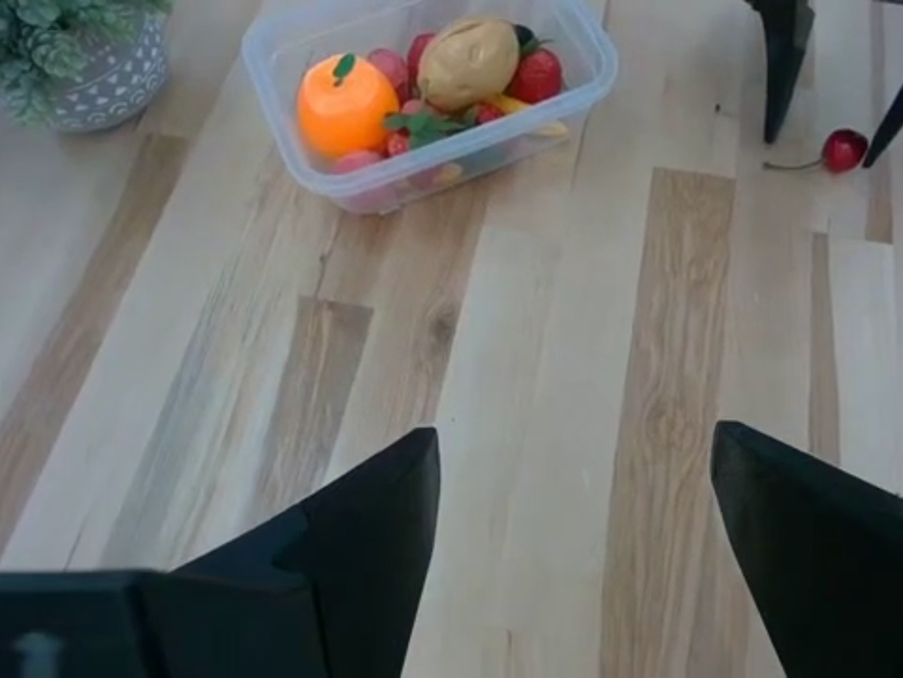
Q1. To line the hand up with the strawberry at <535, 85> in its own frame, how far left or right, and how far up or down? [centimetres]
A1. Left: 0.1 centimetres, up: 7.6 centimetres

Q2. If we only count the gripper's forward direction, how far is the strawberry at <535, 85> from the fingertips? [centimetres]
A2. 27.0 centimetres

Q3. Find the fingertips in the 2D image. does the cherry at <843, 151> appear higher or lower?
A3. Higher

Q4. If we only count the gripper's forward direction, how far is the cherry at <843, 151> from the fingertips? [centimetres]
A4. 25.2 centimetres

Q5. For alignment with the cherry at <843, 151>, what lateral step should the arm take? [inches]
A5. Right: 6.6 inches

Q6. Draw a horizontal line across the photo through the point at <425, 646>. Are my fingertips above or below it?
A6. Above

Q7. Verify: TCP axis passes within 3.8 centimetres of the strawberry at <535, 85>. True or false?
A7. False

